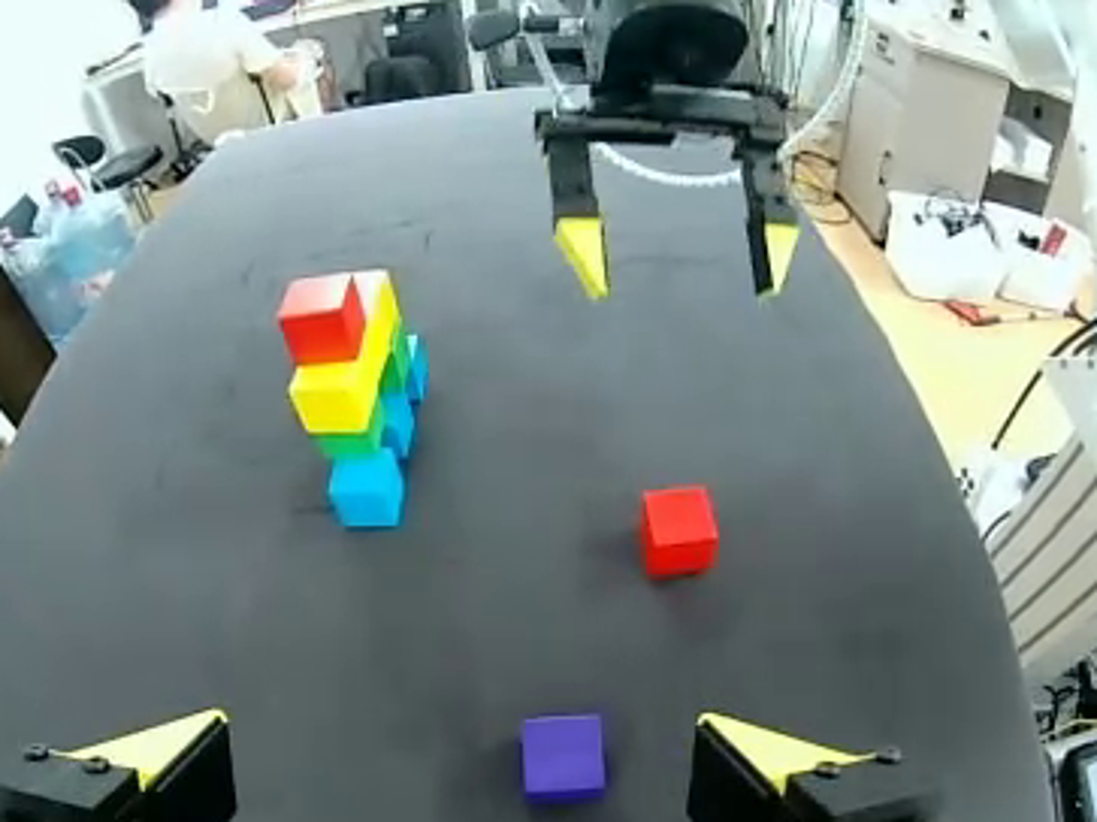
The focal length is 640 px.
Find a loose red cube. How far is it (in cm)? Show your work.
Location: (675, 530)
Endpoints: (678, 488), (678, 575)
Apparent span = 575 - 488 = 87 px
Actual span: about 4.1 cm
Depth = focal length * actual span / apparent span = 640 * 4.1 / 87 = 30.2 cm
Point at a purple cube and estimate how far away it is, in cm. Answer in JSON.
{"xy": [563, 760], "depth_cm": 22.5}
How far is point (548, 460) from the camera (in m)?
0.35
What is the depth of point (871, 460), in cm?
31.9
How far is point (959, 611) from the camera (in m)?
0.25
